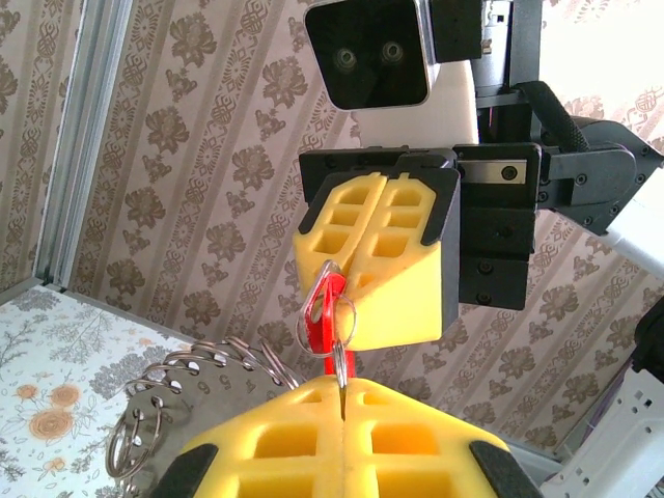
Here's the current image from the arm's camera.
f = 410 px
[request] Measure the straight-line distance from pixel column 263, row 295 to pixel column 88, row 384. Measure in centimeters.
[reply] ~28.7cm
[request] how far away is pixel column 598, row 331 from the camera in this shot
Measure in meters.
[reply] It's roughly 0.707m from the lens.
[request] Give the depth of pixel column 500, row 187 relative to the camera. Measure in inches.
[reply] It's 6.5in away.
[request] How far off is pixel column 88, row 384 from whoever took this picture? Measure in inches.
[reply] 20.0in.
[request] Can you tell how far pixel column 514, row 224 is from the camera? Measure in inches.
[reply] Somewhere near 6.4in.
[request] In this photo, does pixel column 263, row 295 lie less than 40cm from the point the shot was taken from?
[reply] No.
